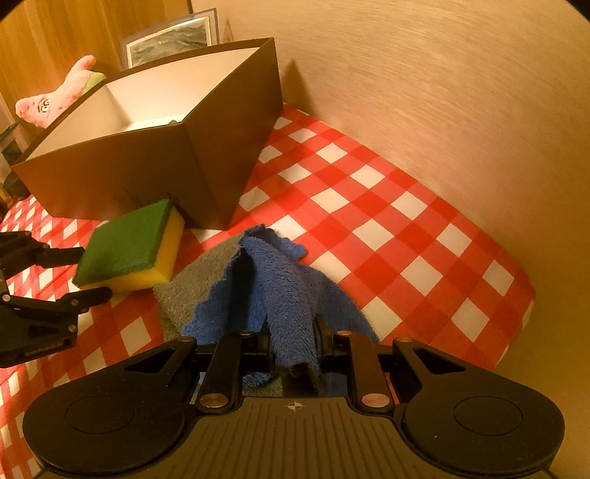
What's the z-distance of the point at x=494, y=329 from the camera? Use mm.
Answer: 174
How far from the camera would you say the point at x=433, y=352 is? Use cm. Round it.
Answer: 8
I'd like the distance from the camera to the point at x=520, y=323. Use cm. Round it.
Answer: 17
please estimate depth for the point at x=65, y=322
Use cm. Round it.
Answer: 15
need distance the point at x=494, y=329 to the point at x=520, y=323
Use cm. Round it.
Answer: 3
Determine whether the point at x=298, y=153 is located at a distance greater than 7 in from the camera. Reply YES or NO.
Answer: YES.
